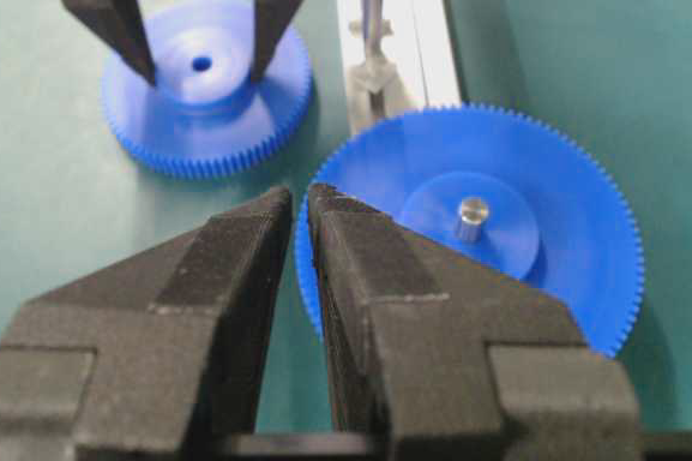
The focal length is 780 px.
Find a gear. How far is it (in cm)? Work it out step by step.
Pixel: (560, 232)
Opposite edges: (380, 123), (643, 280)
Size in pixels = sqrt((643 - 380)^2 + (280 - 123)^2) = 306 px
Real size: about 13.8 cm
Depth = focal length * real size / size in pixels = 780 * 13.8 / 306 = 35.2 cm
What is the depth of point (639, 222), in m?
0.41
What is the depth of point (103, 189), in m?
0.44
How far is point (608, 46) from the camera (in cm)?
46.4
